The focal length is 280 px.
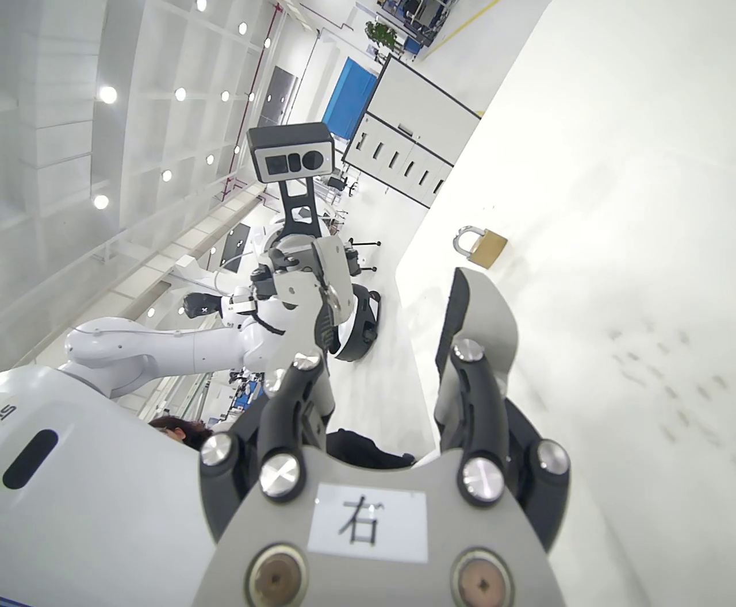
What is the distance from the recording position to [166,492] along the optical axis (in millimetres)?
326

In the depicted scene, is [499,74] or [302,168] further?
[499,74]

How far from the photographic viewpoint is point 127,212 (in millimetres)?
3807

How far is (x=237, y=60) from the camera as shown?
456.6cm

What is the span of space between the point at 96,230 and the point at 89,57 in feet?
6.72

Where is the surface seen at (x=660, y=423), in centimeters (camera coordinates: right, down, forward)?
(16.3, 7.6, 14.2)

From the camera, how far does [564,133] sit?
296 millimetres

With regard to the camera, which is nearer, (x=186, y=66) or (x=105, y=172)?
(x=105, y=172)

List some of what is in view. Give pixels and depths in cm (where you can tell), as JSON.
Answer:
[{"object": "key", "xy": [332, 298]}, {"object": "brass padlock", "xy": [486, 247], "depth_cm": 32.9}]

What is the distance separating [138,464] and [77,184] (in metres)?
4.29

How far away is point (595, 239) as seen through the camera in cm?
22.3

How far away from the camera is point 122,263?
13.519 ft

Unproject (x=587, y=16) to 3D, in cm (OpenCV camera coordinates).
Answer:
(27.8, -35.0, 31.5)

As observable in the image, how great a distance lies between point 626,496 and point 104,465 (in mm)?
513

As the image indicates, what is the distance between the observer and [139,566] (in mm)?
264

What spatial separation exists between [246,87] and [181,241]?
3302mm

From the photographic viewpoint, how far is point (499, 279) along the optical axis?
1.031ft

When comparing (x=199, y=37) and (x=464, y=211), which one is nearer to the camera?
(x=464, y=211)
